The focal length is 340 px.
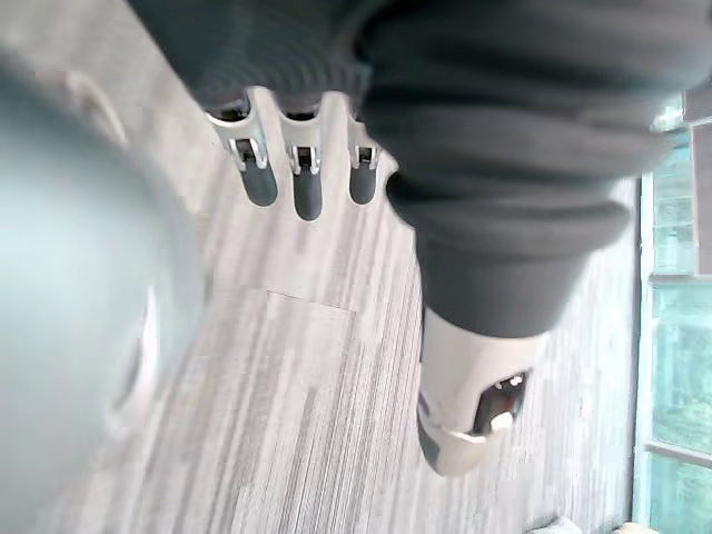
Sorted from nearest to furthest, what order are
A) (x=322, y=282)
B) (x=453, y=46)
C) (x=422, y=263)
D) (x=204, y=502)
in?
(x=453, y=46) → (x=422, y=263) → (x=204, y=502) → (x=322, y=282)

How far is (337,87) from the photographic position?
2.99 inches

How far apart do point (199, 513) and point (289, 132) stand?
24.86 inches

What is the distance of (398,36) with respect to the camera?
0.048m

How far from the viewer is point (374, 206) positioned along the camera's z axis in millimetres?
802

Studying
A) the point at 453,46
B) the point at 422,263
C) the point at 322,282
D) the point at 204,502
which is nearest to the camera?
the point at 453,46

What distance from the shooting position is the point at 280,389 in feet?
2.088

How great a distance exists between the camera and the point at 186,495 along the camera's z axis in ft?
1.706

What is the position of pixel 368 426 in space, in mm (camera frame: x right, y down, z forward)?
(11, 355, 792)

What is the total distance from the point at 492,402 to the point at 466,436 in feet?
0.051

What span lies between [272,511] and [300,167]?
2.257 ft

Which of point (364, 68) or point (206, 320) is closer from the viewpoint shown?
point (364, 68)

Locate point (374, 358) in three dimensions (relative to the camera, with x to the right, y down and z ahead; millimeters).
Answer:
(24, 198, 802)

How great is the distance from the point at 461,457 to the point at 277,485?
66.0 centimetres

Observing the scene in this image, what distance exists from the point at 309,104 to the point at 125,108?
499mm

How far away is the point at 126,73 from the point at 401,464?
3.143 feet

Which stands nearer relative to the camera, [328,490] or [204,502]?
[204,502]

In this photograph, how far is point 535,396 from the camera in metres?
1.415

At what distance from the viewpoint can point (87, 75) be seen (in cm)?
43.6

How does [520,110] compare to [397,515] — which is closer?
[520,110]

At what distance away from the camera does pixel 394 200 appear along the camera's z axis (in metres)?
0.070

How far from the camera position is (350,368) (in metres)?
0.754

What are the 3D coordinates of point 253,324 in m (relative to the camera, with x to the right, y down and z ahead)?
(-0.197, 0.086, 0.598)
